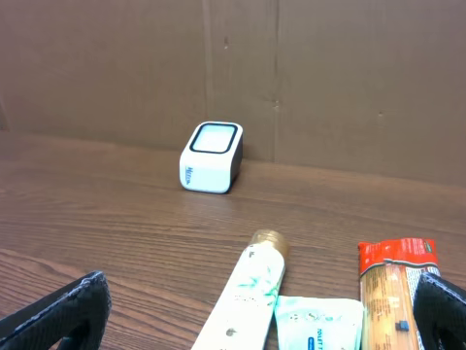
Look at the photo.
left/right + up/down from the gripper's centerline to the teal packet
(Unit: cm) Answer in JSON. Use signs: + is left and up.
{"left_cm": -4.9, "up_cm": -15.7}
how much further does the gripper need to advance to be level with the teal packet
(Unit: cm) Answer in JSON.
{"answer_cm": 12.1}
